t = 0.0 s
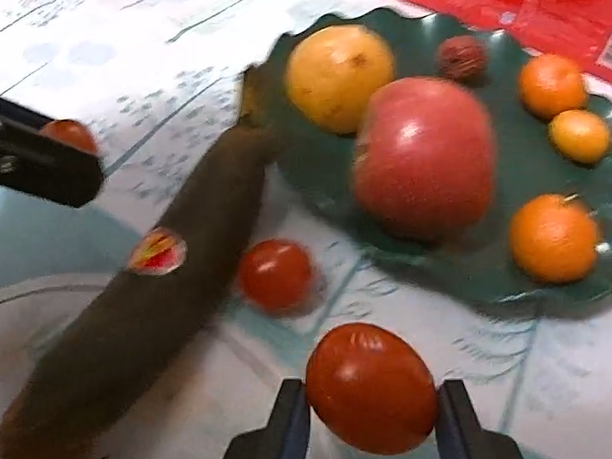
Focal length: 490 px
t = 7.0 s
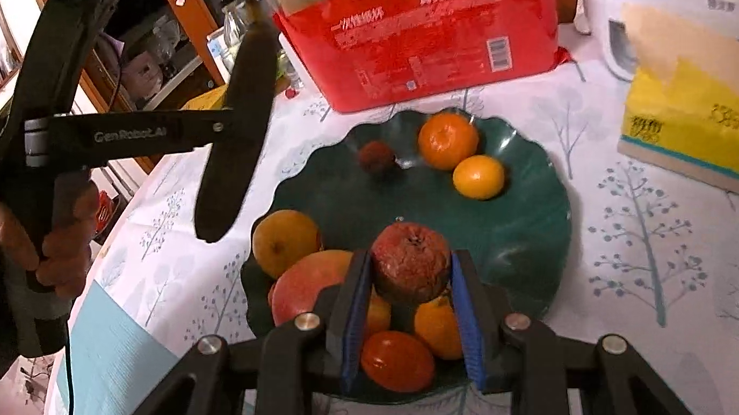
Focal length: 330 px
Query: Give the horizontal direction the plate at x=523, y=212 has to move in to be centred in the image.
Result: left
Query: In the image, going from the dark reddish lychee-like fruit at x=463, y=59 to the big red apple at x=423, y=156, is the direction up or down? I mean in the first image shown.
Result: down
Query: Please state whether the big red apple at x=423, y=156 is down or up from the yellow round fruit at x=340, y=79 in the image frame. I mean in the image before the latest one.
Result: down
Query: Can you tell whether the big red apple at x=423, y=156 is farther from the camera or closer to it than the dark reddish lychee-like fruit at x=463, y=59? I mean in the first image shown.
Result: closer
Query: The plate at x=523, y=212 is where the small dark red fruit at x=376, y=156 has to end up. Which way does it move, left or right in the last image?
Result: right
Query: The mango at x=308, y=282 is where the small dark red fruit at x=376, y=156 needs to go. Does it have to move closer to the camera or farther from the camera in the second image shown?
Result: closer
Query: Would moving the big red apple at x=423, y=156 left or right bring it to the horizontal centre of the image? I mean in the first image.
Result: left
